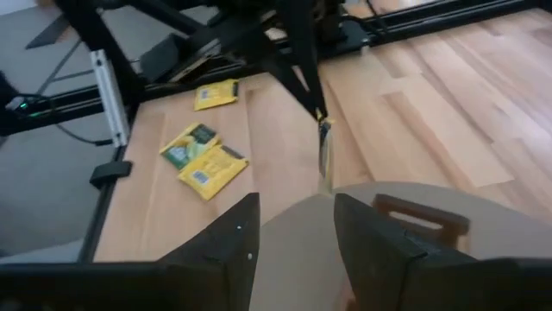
> Not the pixel distance, the real one: how far is pixel x=156, y=116 from pixel x=53, y=100 (centimetres)?
23.3 cm.
> Estimate how far from the lens pixel x=156, y=116 is. Report lengths in centimetres.
47.8 cm.
> What's the depth of pixel x=119, y=203 in this frame (centimetres)?
36.6 cm.
